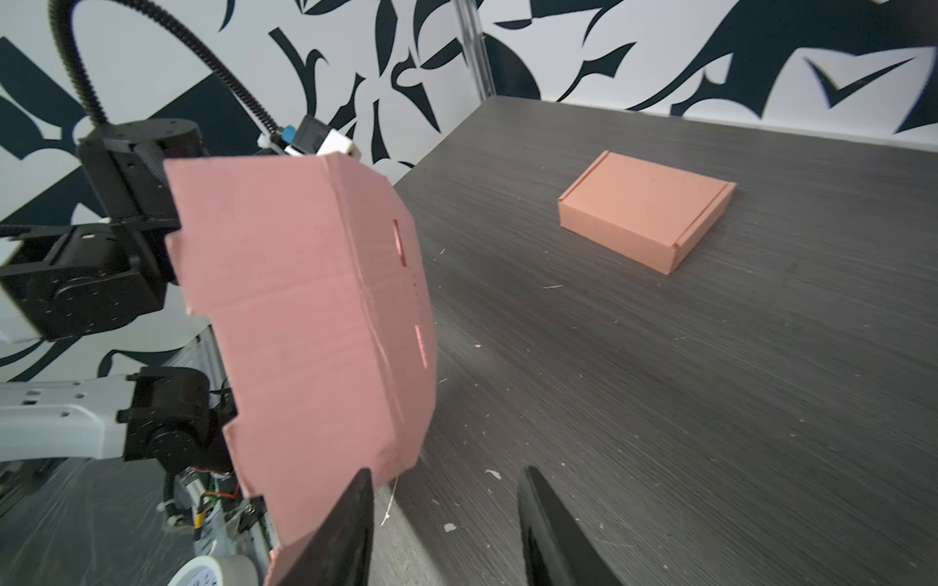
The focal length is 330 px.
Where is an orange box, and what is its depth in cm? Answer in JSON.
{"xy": [646, 208], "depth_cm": 37.2}
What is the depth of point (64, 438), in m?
0.308
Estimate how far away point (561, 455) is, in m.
0.305
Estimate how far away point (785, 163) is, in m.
0.386
